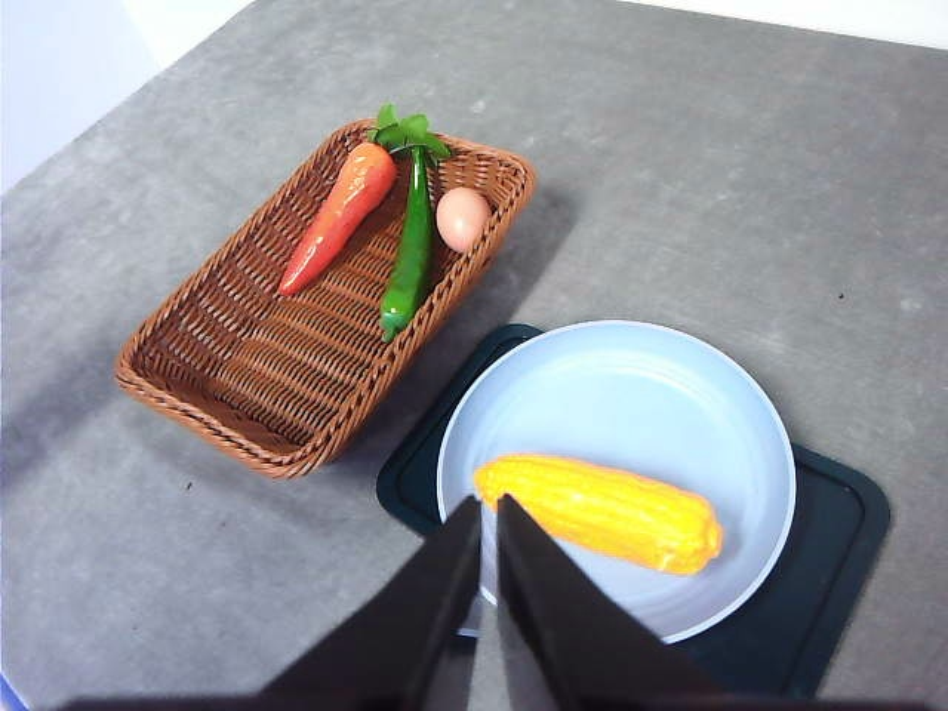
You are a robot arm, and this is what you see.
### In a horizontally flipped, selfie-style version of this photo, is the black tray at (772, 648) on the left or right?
left

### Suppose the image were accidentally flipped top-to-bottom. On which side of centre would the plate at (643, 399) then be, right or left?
right

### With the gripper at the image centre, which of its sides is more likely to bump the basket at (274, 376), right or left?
left

